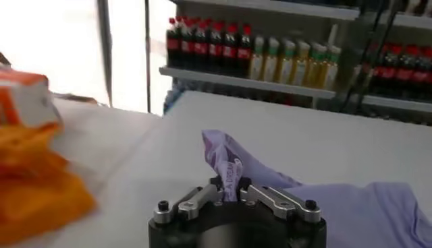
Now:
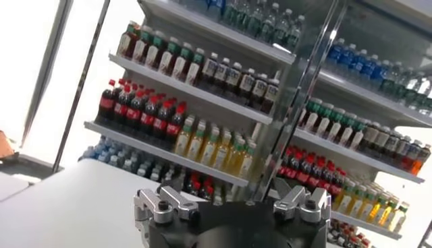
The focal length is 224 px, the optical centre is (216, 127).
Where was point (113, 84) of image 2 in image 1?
[173, 22]
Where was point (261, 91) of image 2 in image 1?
out of view
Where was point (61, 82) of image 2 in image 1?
[120, 39]
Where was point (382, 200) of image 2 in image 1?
out of view
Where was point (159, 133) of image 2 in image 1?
[231, 61]
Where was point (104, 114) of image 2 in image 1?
[174, 55]
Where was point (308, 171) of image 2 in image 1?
[412, 65]
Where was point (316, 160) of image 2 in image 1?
[421, 50]
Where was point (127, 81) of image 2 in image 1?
[183, 18]
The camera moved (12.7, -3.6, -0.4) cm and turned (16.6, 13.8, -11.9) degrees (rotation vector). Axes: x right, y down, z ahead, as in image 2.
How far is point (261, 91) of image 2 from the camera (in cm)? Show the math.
In image 1: out of view, so can't triangulate
Estimated depth ≈ 120.1 cm
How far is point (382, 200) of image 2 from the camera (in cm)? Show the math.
In image 1: out of view, so can't triangulate
Estimated depth ≈ 128.2 cm
